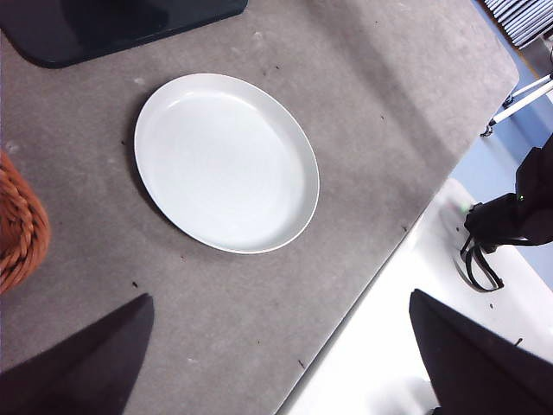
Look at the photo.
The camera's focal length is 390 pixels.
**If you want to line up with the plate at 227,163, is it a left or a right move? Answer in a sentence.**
Relative to the gripper, the plate at 227,163 is on the left.

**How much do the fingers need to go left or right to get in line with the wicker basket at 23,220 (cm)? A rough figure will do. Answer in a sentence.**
The sideways correction needed to align the end effector with the wicker basket at 23,220 is 15 cm left.

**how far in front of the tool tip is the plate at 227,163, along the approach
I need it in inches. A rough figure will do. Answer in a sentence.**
The approach depth from the fingertips to the plate at 227,163 is about 11 in.

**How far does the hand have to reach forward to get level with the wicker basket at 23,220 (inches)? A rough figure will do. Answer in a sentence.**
Depth-wise, along the approach, the wicker basket at 23,220 lies in front of the fingers by 4 in.

